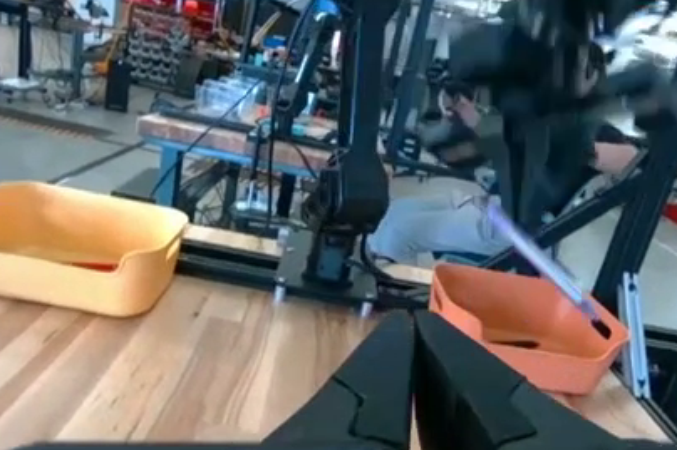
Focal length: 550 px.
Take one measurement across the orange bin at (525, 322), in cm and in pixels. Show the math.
Actual size: about 20.0 cm
Edges: (454, 264), (604, 370)
Size in the image = sqrt((604 - 454)^2 + (370 - 264)^2) = 184 px
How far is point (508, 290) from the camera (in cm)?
66.1
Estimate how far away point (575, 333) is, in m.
0.65
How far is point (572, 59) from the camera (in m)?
0.37
